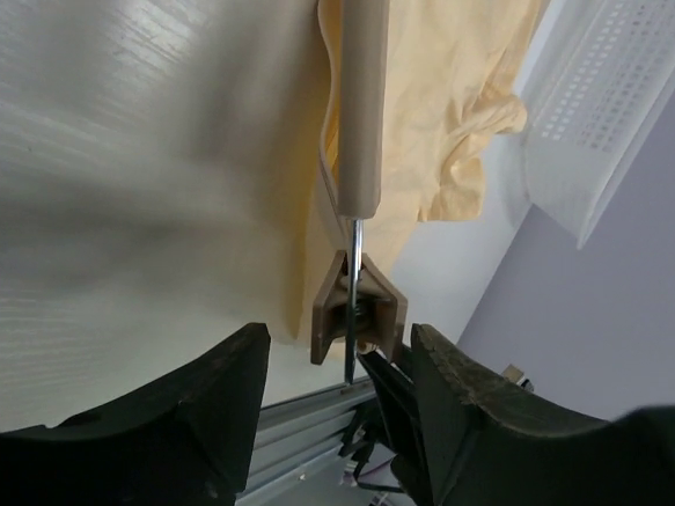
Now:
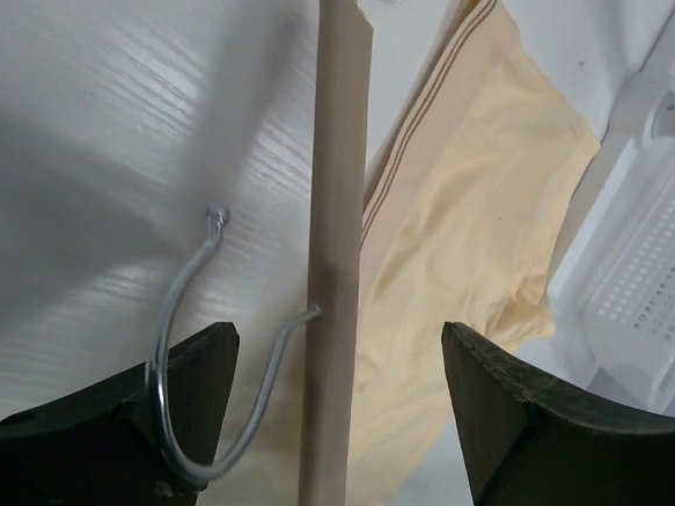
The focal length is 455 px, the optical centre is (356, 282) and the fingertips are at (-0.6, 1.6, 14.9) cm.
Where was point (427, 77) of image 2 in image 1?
out of view
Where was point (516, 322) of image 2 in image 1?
[492, 106]
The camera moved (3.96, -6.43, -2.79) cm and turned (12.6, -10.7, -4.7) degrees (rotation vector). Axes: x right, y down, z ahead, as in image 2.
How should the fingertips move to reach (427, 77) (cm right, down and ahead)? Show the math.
In image 1: out of view, so can't triangulate
Depth ≈ 21.1 cm
Right of the camera = (x - centre x) × depth / focal length = (427 - 356) × 21.1 / 455 = 3.3 cm
Down from the camera = (y - centre y) × depth / focal length = (77 - 282) × 21.1 / 455 = -9.5 cm
From the fingertips = (right, down, depth) - fingertips = (3.3, -9.5, 21.1) - (-0.6, 1.6, 14.9) = (3.9, -11.1, 6.2) cm
Between the fingers? no
